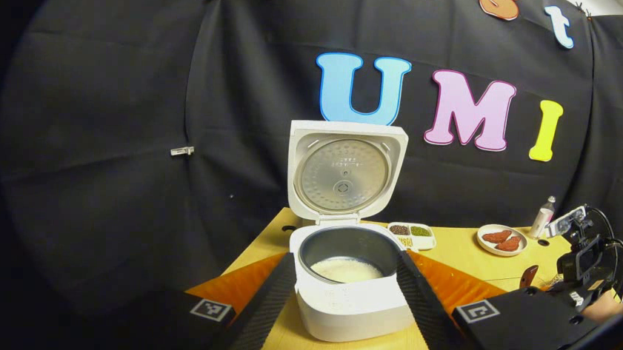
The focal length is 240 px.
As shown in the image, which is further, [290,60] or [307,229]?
[290,60]

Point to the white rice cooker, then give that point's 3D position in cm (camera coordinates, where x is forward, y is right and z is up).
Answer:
(350,309), at (27.8, 4.5, -21.5)

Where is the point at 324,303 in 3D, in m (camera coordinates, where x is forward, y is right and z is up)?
(0.292, 0.011, -0.208)

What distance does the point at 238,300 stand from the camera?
9.4cm

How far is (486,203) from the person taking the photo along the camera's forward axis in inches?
29.53

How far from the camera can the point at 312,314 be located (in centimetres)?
29.4

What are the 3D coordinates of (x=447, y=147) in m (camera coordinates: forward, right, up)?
(0.745, 0.484, 0.102)

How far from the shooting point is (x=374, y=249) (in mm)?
511

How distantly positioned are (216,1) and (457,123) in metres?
1.122

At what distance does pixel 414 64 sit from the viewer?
669 mm

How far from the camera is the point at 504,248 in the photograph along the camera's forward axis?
0.539m

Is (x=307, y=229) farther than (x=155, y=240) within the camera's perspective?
No

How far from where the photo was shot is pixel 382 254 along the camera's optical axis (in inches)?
19.34

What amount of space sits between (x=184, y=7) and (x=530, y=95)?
1.410 m

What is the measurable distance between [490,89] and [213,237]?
1.352 meters

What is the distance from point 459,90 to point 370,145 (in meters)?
0.523

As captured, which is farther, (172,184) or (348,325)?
(172,184)

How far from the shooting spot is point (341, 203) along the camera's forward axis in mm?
534
